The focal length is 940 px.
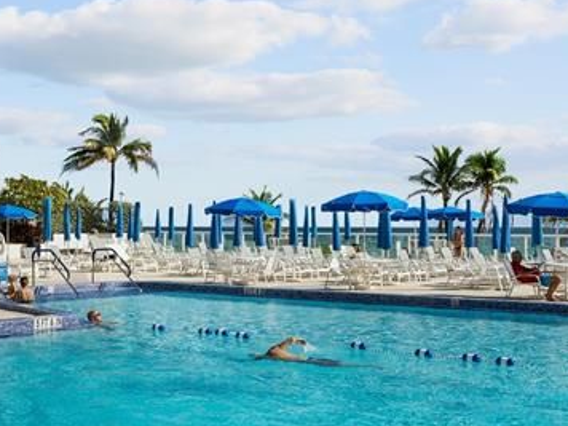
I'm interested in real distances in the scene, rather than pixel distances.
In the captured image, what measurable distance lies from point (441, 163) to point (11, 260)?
26273mm

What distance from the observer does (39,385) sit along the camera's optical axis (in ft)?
32.2

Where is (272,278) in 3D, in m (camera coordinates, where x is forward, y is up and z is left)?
(20.97, -1.43, 0.28)

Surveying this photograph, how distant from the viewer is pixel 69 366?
10.9 meters

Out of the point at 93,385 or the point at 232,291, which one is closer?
the point at 93,385

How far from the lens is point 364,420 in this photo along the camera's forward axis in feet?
27.8

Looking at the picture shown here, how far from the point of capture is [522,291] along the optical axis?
18.3m

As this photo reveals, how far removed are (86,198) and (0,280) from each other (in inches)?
1417

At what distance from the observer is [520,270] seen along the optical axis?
680 inches

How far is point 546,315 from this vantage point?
1536cm

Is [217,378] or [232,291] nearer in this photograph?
[217,378]

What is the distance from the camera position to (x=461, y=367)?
11045 millimetres

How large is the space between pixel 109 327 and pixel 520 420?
714 centimetres

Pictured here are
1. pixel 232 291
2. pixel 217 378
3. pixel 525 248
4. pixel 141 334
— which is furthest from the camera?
pixel 525 248

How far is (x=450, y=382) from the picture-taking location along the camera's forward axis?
1024 centimetres

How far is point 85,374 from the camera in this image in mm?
10497

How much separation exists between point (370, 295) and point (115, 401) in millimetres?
8679

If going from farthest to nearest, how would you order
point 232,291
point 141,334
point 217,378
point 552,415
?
1. point 232,291
2. point 141,334
3. point 217,378
4. point 552,415

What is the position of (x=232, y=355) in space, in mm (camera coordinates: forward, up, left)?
(12007, -1773, 660)

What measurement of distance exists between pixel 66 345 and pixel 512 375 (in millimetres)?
5571

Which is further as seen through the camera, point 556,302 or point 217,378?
point 556,302

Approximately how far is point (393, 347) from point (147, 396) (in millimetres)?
4133

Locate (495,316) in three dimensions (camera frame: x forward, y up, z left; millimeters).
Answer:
(15480, -1638, -3361)
